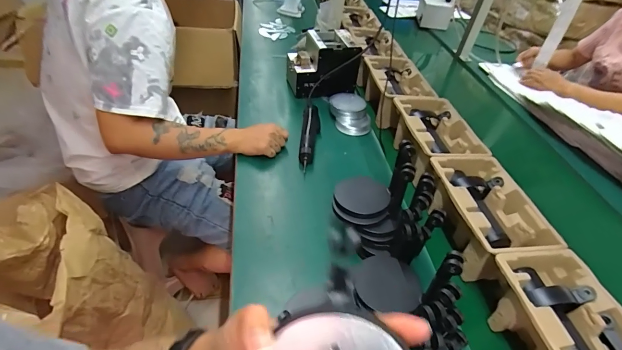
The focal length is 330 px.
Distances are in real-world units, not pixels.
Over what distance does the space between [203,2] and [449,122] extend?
1.138 metres

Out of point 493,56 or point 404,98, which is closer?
point 404,98

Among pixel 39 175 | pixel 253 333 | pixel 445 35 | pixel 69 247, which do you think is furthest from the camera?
pixel 445 35

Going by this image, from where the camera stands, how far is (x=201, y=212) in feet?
2.790

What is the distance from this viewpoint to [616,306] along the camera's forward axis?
1.474ft

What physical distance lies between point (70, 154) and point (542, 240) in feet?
3.226

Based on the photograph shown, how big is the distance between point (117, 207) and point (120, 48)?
1.429ft

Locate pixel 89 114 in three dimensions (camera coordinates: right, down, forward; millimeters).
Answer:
(-482, -132, 729)

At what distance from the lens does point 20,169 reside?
1014 millimetres

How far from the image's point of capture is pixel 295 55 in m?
0.944

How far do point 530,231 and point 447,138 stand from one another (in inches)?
11.17

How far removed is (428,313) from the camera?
0.378 metres

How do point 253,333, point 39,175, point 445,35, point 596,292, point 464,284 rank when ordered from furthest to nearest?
point 445,35 → point 39,175 → point 464,284 → point 596,292 → point 253,333

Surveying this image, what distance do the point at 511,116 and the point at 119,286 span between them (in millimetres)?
1432

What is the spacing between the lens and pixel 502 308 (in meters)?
0.494

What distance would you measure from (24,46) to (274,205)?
98.7 centimetres

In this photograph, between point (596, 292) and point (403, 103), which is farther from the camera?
point (403, 103)

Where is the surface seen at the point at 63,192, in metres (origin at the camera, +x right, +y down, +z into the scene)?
(-0.561, 0.040, 0.762)

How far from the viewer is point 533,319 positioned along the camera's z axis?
1.386ft

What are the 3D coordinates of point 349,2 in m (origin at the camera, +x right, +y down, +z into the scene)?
(0.160, -0.714, 1.371)

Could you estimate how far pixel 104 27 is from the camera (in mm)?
610

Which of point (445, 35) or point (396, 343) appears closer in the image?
point (396, 343)

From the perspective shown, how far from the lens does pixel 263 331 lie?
0.190 meters
